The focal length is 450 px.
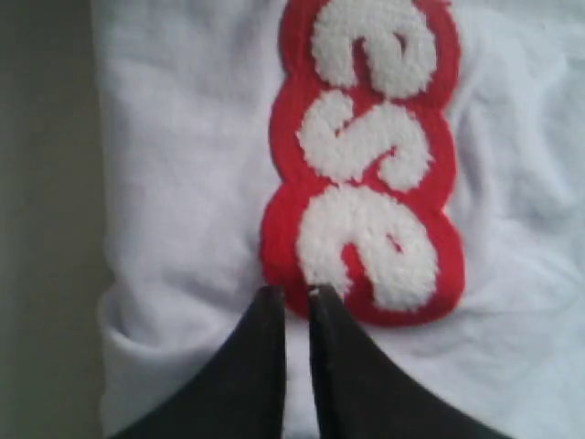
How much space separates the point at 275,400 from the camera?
0.295 feet

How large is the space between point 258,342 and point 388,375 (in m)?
0.026

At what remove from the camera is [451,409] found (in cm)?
6.5

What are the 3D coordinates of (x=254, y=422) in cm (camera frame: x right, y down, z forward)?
(-0.5, 3.0, 6.2)

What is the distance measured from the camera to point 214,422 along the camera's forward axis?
62 mm

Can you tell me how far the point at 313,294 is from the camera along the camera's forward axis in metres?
0.109

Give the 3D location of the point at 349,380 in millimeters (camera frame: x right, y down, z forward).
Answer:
(10, 29, 73)

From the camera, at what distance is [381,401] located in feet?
0.220

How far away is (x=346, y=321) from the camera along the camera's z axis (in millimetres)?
95

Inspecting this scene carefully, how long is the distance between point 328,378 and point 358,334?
0.039 feet

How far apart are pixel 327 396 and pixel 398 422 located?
27mm

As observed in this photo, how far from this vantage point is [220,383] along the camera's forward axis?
0.241 feet

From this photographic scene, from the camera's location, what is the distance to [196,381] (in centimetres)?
7.5

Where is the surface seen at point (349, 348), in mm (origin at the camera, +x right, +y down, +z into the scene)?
(11, 28, 84)

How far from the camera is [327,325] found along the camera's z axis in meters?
0.093

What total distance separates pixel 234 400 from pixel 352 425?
1.8 cm
